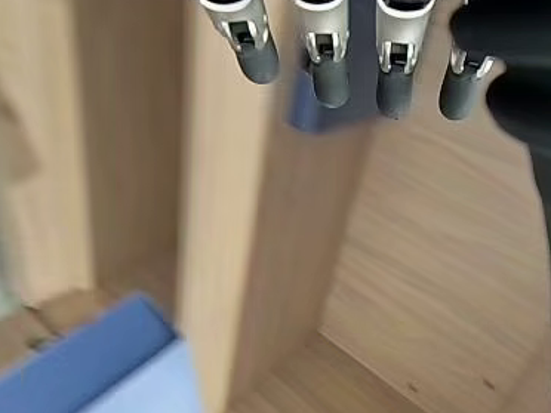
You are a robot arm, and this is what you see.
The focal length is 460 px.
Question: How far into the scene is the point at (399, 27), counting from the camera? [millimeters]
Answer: The camera is 142 mm from the point at (399, 27).

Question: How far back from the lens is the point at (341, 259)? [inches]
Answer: The depth is 31.6 in.

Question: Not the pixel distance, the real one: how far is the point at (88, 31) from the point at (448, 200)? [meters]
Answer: It's about 0.552 m.

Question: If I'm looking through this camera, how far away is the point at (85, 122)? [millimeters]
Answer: Roughly 775 mm.

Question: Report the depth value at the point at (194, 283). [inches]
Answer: 21.0 in from the camera.

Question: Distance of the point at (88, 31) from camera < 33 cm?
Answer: No

